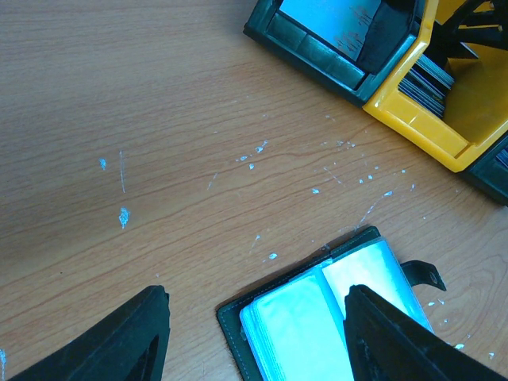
hey, is the gripper to the right of the tray at column 413, row 118 right now? Return a boolean. false
To put the card holder at column 317, row 313 where the tray at column 413, row 118 is, should it go right or left in the photo? right
On the screen, which way vertically is the card holder at column 317, row 313 from the tray at column 413, row 118? Up or down? down
